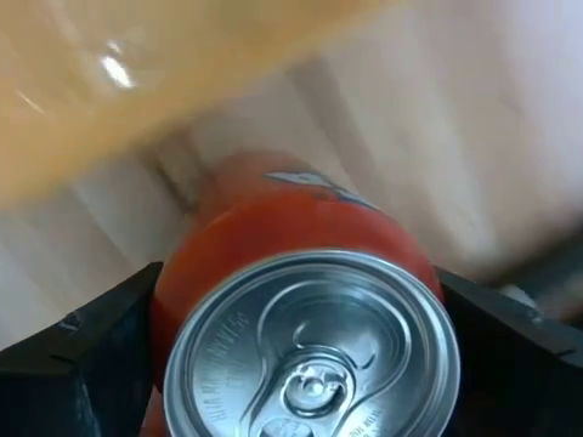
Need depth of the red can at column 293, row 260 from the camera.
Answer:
Approximately 68mm
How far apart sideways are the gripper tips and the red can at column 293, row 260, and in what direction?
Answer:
Left by 5mm
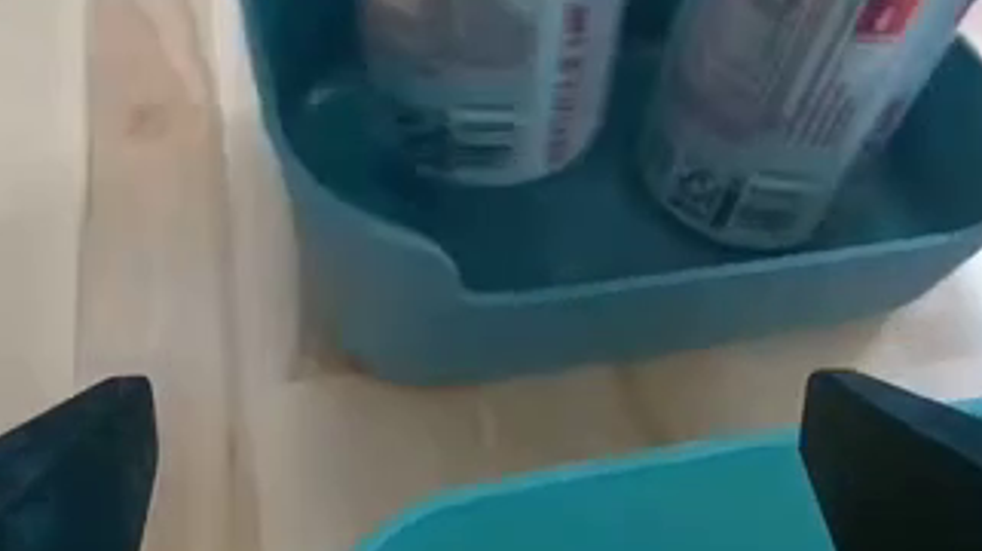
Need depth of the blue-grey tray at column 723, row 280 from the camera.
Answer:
Approximately 226mm
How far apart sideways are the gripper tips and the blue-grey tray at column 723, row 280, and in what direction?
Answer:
Right by 60mm
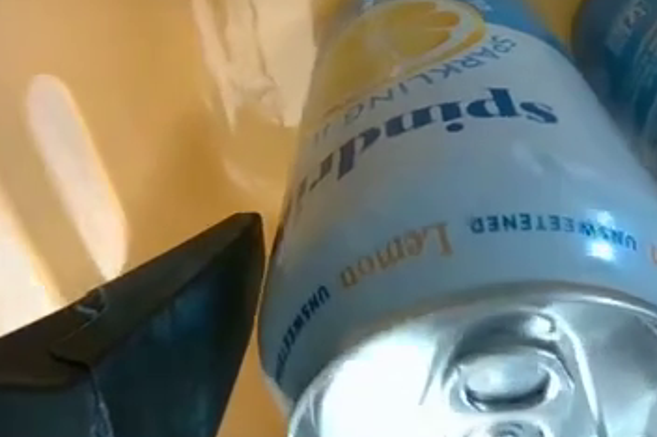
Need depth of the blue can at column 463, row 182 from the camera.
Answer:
Approximately 72mm
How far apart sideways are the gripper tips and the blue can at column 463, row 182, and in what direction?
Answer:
Left by 5mm
